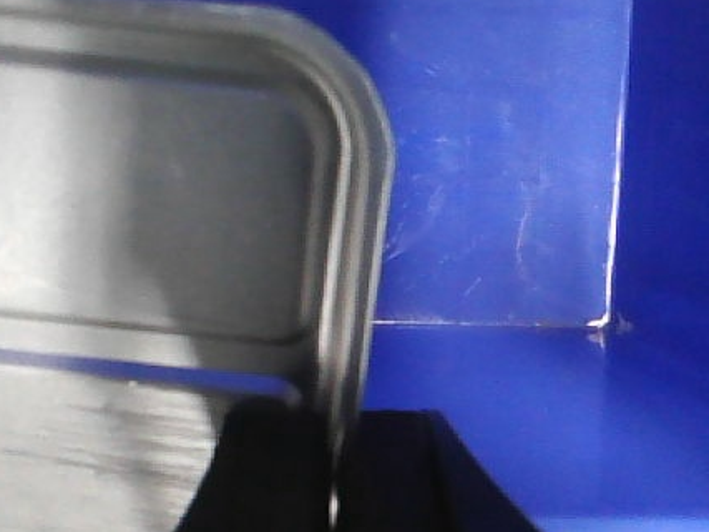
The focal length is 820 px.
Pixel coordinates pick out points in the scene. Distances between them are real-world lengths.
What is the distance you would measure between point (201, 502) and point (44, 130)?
0.056 m

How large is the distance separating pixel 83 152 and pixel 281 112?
0.028m

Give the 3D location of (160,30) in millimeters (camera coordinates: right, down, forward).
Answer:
(-25, -30, 104)

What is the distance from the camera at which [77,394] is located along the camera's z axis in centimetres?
12.1

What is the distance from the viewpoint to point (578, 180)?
1.040 feet

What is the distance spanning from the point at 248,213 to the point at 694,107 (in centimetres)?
21.4

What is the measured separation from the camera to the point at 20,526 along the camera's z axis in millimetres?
126

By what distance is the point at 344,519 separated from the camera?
0.089m

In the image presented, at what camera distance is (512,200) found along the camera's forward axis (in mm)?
318

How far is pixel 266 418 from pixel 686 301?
0.215m

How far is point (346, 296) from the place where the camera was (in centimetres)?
11.2

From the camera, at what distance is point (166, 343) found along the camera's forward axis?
0.117 meters

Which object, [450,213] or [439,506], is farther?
[450,213]

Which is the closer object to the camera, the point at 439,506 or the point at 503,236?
the point at 439,506

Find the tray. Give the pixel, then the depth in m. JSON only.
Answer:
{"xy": [42, 208], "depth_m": 0.114}

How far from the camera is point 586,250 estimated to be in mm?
319

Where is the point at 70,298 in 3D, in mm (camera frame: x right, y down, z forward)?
(-41, 5, 117)

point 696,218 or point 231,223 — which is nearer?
point 231,223
